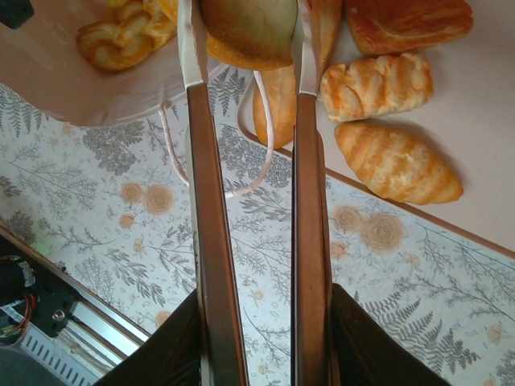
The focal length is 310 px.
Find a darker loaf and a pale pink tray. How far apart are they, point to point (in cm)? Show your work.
Darker loaf: pixel (405, 25), depth ~ 31.5 cm
Pale pink tray: pixel (482, 112), depth ~ 33.0 cm
Gap across the image ~ 12.3 cm
Depth gap = 33.0 - 31.5 = 1.5 cm
Straight-line distance = sqrt(gap across the image**2 + depth gap**2) = sqrt(12.3**2 + 1.5**2) = 12.4 cm
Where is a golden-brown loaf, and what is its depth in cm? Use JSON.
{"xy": [245, 27], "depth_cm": 12.9}
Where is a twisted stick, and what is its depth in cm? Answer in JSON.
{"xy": [129, 36], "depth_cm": 29.1}
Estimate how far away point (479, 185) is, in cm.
32.8
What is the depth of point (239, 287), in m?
0.385
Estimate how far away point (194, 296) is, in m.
0.082
